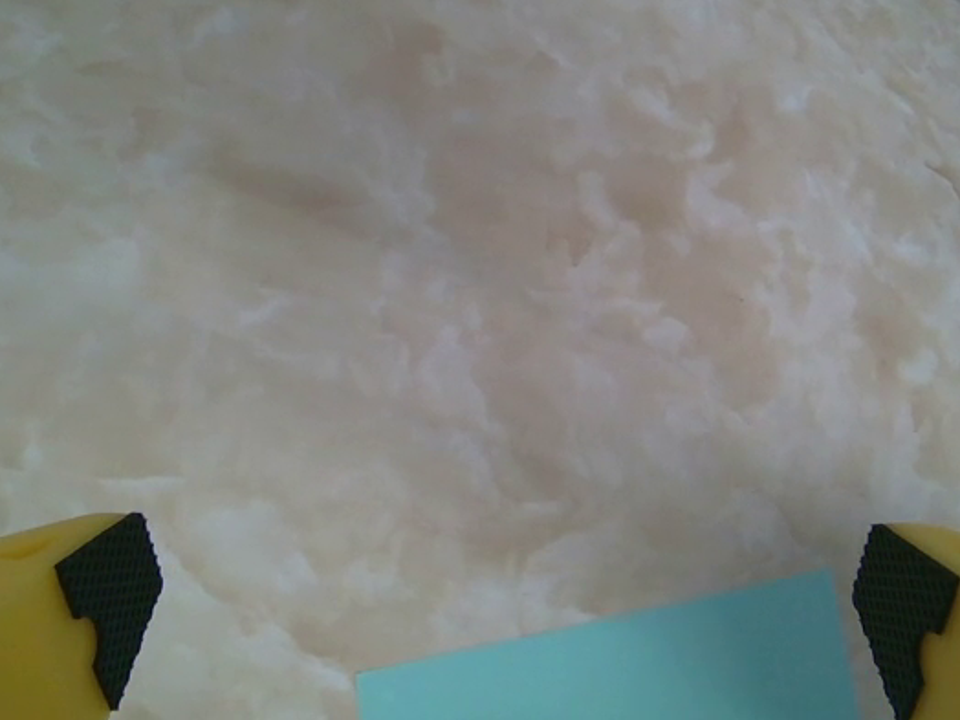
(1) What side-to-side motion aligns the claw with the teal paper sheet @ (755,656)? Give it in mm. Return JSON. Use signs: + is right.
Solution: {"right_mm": 95}
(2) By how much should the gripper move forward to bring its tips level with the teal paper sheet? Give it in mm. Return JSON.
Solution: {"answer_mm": 114}
